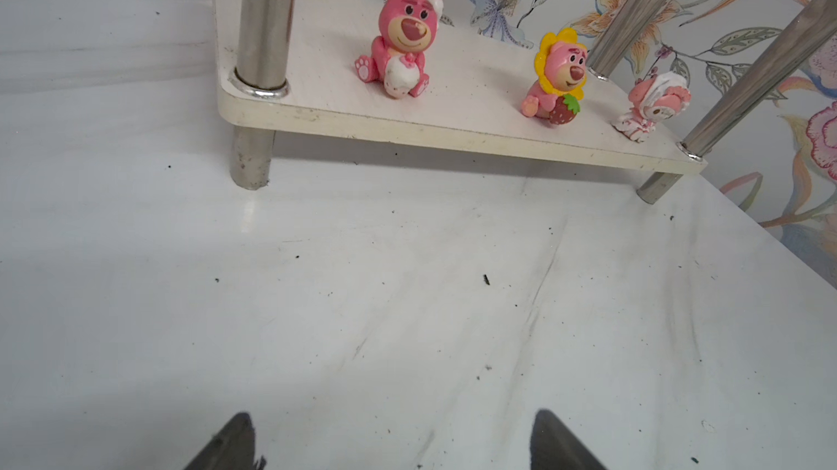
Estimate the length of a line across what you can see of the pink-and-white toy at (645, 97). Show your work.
True size ≈ 4.0 cm
Opposite edges: (636, 85), (663, 120)
Size in pixels = √((663 − 636)² + (120 − 85)²) = 44 px
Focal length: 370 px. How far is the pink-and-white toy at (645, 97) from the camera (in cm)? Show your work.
Depth = focal length × true size / size in pixels = 370 × 4.0 / 44 = 33.6 cm
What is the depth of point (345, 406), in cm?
17.2
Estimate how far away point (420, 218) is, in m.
0.280
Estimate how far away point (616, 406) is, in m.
0.229
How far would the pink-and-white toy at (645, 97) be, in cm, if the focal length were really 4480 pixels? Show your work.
Depth = focal length × true size / size in pixels = 4480 × 4.0 / 44 = 407.3 cm
